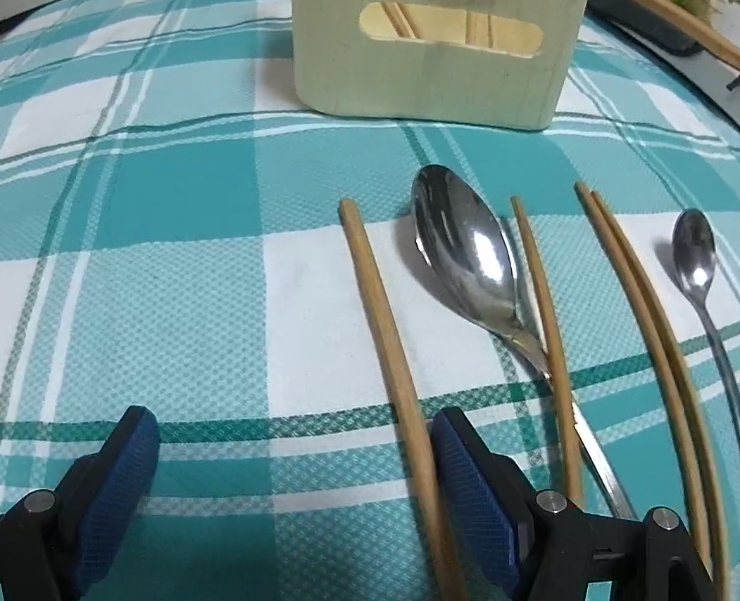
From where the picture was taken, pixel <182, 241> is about 15.4 centimetres away.
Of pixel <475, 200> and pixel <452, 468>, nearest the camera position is pixel <452, 468>.
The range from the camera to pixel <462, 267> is 14.0 centimetres.
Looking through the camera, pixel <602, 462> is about 11.8 centimetres away.
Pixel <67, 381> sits 11.4 centimetres from the camera.
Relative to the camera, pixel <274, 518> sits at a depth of 10.2 centimetres.
